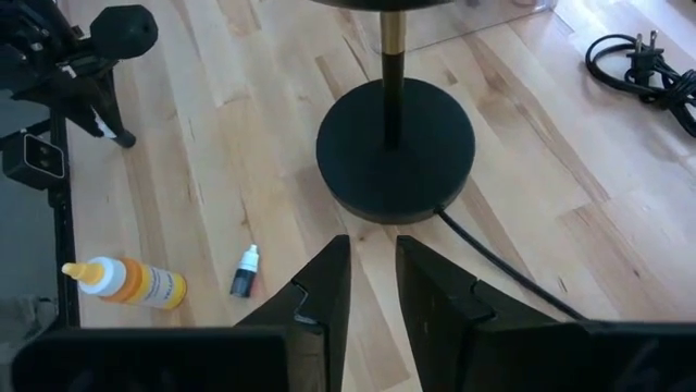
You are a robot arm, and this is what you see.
[request] To push the white cap at (250, 259) closer to the orange bottle at (120, 279), which way in the camera image should the gripper shove it, right or left?
[reply] left
[request] True or false: from the camera, it is false that the orange bottle at (120, 279) is left of the white cap at (250, 259)?
[reply] false
[request] In a vertically flipped version of this photo, is the yellow cap at (88, 272) on the right or left?
[reply] left
[request] To bring the yellow cap at (88, 272) within the gripper's grasp, should the gripper travel toward the camera image's left side?
[reply] yes
